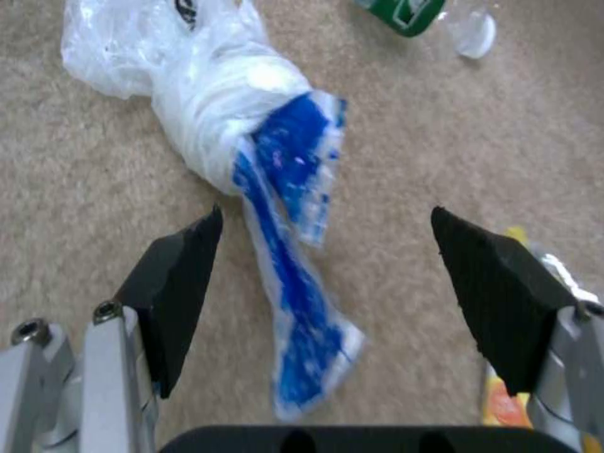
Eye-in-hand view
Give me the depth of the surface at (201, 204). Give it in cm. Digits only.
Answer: 19.5
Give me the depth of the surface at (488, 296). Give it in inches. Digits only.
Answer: 3.9
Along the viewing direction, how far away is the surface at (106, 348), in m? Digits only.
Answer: 0.066
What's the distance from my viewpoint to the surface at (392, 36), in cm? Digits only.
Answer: 30.7
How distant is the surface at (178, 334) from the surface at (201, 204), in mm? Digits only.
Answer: 114
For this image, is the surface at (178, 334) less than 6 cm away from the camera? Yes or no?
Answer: No.
